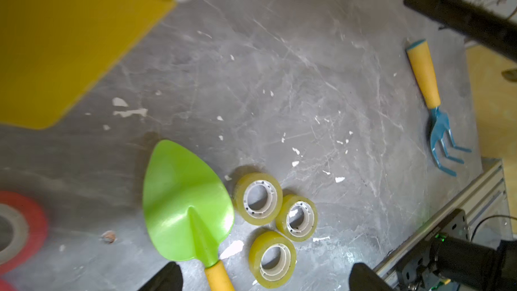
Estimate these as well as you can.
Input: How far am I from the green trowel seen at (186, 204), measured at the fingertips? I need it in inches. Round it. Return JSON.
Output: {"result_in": 4}
